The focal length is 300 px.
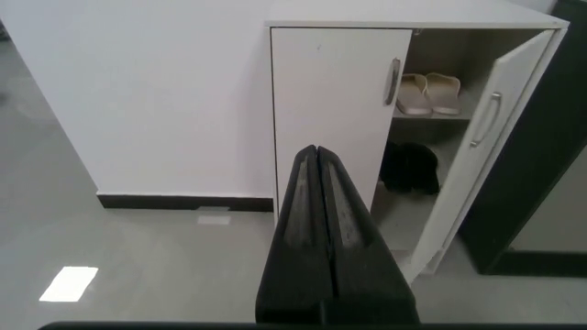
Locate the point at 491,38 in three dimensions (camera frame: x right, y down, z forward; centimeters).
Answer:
(41.4, -27.4, 62.3)

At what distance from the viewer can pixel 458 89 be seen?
636mm

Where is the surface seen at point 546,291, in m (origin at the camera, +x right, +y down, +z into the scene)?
(0.734, 0.353, 0.866)

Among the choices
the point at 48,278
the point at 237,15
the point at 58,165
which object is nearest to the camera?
the point at 237,15

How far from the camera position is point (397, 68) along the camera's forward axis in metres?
0.498

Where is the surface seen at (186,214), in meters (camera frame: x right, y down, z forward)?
(-0.363, 0.151, 1.018)

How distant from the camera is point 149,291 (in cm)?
81.7

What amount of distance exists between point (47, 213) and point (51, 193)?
0.294 ft

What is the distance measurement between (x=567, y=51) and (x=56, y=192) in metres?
1.507

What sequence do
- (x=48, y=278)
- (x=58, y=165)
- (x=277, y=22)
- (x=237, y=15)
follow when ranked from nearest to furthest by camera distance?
(x=277, y=22), (x=237, y=15), (x=48, y=278), (x=58, y=165)

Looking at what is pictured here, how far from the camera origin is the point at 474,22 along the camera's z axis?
0.461 m

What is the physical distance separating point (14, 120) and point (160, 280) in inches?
44.91

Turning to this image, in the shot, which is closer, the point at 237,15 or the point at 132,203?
the point at 237,15

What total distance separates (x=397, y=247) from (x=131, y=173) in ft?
2.685

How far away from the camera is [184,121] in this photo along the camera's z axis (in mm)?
794

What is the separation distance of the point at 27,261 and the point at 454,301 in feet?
4.056

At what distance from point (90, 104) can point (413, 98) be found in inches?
30.46

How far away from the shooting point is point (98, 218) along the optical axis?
3.259 feet

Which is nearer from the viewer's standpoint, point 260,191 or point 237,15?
point 237,15

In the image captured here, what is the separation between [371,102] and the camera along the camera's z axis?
541mm

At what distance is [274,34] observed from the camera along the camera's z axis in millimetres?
462

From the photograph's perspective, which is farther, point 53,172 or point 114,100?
point 53,172

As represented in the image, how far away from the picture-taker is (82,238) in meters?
0.936
